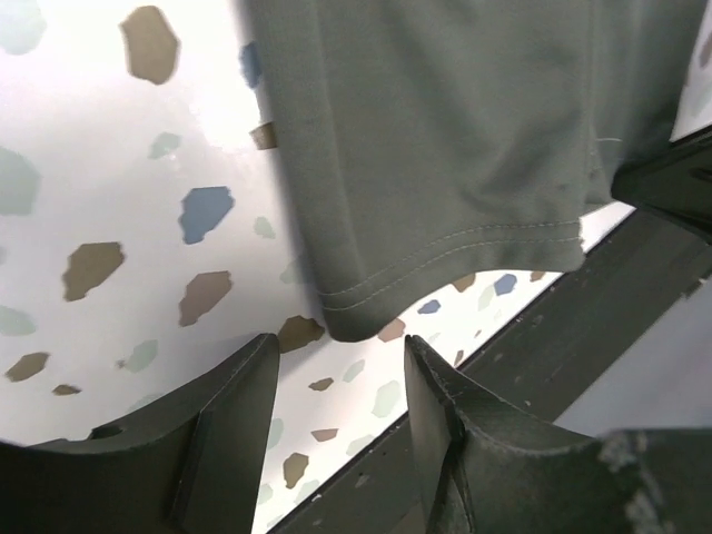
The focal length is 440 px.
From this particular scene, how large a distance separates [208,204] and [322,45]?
5.4 cm

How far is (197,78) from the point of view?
0.107m

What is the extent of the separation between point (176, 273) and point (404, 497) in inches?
7.07

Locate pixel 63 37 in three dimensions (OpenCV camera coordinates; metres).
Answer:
(-0.064, -0.050, 0.092)

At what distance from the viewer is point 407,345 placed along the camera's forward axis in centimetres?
13.6

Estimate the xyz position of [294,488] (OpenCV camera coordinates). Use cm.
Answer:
(-3.0, 9.6, 18.9)

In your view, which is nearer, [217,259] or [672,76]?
[217,259]

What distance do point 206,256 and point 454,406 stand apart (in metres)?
0.082

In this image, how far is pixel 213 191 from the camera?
0.121 m

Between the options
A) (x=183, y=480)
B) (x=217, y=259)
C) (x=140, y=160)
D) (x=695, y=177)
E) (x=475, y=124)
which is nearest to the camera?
(x=183, y=480)

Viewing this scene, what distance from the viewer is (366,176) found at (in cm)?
14.0

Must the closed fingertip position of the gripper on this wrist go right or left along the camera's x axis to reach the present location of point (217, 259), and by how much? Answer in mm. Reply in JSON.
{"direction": "left", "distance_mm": 35}

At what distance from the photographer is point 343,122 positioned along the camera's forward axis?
13.0cm

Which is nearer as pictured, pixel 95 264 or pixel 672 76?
pixel 95 264

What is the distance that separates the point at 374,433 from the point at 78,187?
157 mm

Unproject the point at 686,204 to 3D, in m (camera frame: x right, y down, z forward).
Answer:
(0.141, -0.029, 0.187)

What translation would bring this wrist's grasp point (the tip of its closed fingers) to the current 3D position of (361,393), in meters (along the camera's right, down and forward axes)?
(0.007, 0.028, 0.039)

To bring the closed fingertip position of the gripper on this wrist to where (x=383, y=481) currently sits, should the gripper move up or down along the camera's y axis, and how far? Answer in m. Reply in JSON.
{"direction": "down", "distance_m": 0.082}

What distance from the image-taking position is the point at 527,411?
0.856ft

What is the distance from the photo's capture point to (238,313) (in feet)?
0.459

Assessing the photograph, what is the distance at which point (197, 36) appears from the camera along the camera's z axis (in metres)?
0.104

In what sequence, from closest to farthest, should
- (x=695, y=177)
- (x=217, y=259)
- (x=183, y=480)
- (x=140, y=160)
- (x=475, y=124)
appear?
(x=183, y=480) < (x=140, y=160) < (x=217, y=259) < (x=475, y=124) < (x=695, y=177)

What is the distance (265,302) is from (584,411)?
269 millimetres

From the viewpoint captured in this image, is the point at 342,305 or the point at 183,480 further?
the point at 342,305

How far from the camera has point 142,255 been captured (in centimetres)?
11.8

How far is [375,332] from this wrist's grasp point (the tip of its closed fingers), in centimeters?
1.5

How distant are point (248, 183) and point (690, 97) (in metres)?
0.241
